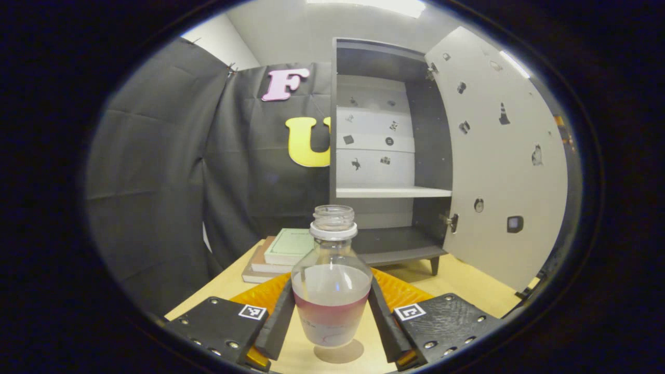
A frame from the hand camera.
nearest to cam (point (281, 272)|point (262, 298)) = point (262, 298)
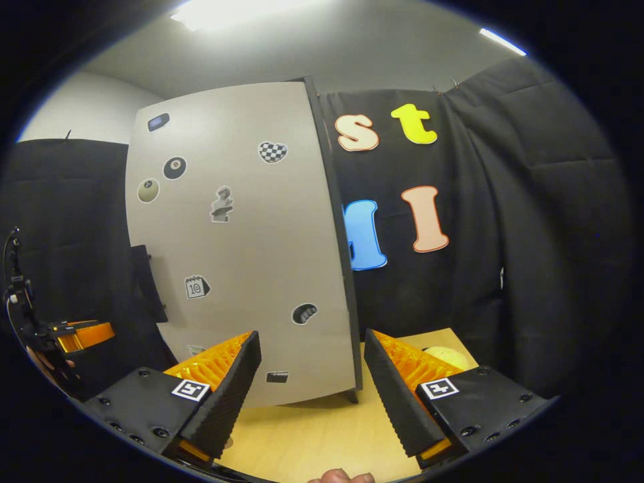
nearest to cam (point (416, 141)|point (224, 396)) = point (224, 396)
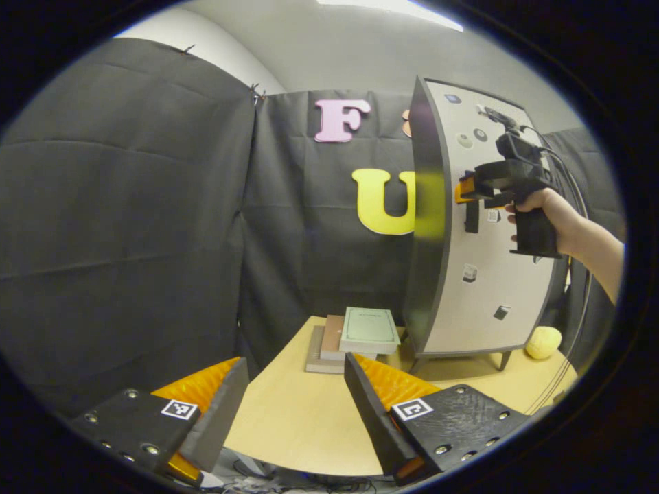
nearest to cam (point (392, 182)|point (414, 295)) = point (414, 295)
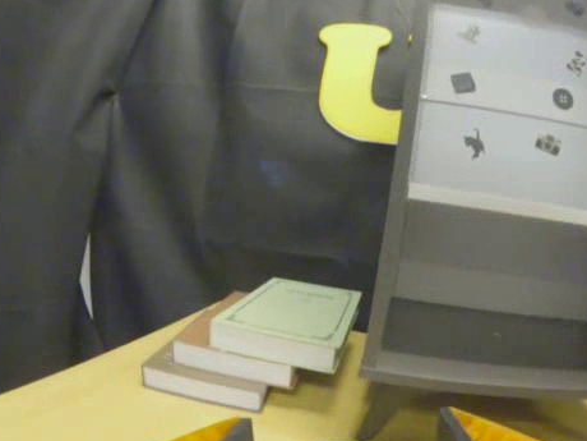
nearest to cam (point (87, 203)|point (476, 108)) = point (476, 108)
